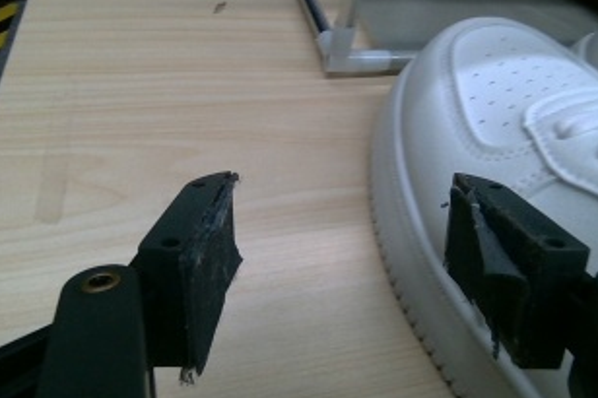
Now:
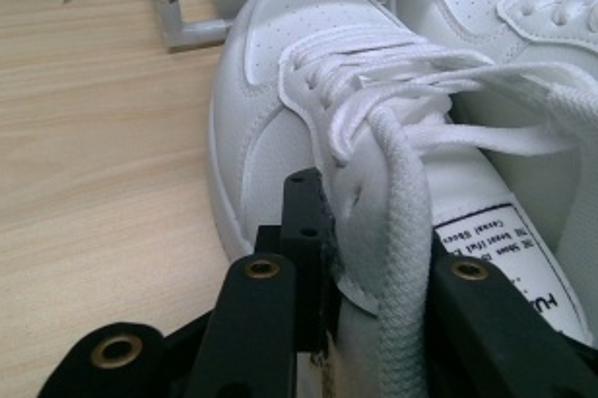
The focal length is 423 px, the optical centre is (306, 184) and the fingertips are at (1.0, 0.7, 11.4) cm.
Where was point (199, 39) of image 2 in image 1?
[361, 68]
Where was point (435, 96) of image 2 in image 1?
out of view
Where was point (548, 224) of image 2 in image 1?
out of view
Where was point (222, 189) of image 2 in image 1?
[428, 246]
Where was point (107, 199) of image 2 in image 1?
[280, 230]
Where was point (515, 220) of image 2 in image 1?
out of view
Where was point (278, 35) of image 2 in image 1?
[497, 89]
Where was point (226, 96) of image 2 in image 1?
[442, 152]
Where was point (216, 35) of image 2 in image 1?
[378, 67]
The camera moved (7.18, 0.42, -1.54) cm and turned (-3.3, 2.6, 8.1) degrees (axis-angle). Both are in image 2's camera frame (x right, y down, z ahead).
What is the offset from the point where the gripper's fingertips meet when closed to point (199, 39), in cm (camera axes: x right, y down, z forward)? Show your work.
Match in image 1: (361, 68)
Lens distortion: small
Corrected for the turn = (361, 68) rotated by (3.3, -2.6, -8.1) degrees = (324, 37)
Shift in x = 324 - 199 = 125 px
Pixels from centre = 324 - 306 = 18 px
Depth = (focal length * move right - pixels from centre * move ahead) / shift = (423 * 7.18 - 18 * (-1.54)) / 125 = (3037.14 - (-27.72)) / 125 = 3064.86 / 125 = 24.5 cm
Right of the camera = (x - centre x) * depth / focal length = (199 - 306) * 24.5 / 423 = -6.2 cm
Down from the camera = (y - centre y) * depth / focal length = (39 - 184) * 24.5 / 423 = -8.4 cm
From the fingertips = (right, down, depth) - fingertips = (-6.2, -8.4, 24.5) - (1.0, 0.7, 11.4) = (-7.2, -9.1, 13.1) cm
Would closing now pinch that exact spot? no
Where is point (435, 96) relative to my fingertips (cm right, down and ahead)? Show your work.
Match in image 1: out of view, so can't triangulate
Estimated depth ≈ 12.4 cm
Right of the camera = (x - centre x) * depth / focal length = (435 - 306) * 12.4 / 423 = 3.8 cm
Down from the camera = (y - centre y) * depth / focal length = (96 - 184) * 12.4 / 423 = -2.6 cm
From the fingertips = (right, down, depth) - fingertips = (3.8, -2.6, 12.4) - (1.0, 0.7, 11.4) = (2.8, -3.3, 1.0) cm
Would closing now pinch that exact spot? no
